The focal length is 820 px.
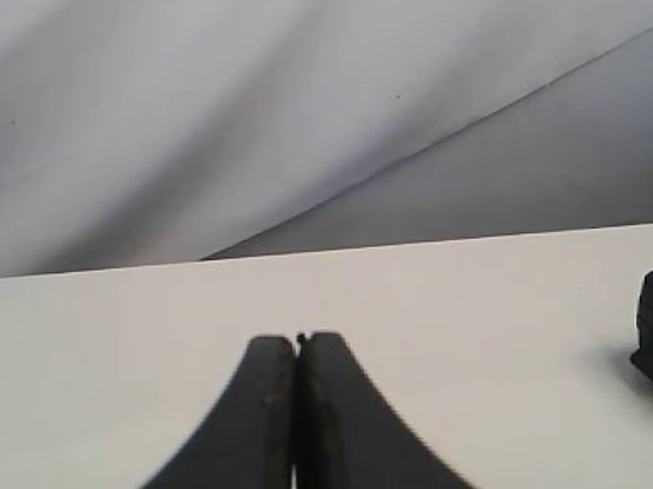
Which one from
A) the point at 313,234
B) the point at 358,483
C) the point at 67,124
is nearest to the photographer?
the point at 358,483

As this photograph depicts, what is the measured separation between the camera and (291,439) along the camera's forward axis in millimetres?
95

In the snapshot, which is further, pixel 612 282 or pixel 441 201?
pixel 441 201

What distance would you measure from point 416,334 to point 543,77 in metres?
0.49

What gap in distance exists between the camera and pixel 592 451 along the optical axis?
46.2 centimetres

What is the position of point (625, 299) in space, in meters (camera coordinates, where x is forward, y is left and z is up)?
(0.615, -0.217, -0.040)

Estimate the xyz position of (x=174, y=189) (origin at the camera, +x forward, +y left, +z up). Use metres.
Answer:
(0.943, 0.176, 0.064)

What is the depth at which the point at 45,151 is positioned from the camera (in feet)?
2.95

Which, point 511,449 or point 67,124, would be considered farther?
point 67,124

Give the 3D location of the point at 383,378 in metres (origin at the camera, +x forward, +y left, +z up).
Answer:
(0.533, -0.036, -0.085)

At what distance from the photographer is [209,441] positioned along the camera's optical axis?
0.282 ft

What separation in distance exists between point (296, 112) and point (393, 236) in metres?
0.21

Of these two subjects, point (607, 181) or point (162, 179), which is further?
point (607, 181)

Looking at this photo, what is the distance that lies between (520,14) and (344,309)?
0.47m

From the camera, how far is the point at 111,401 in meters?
0.52

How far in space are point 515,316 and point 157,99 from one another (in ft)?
1.59

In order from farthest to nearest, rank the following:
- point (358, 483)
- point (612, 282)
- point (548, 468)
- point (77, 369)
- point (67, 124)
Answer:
1. point (67, 124)
2. point (612, 282)
3. point (77, 369)
4. point (548, 468)
5. point (358, 483)

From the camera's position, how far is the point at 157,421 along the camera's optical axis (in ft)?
1.64

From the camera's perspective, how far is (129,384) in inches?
21.12

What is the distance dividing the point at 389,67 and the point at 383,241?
223 mm

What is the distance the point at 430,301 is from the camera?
0.62 meters

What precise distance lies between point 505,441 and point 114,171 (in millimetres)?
596

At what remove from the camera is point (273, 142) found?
93.8 cm
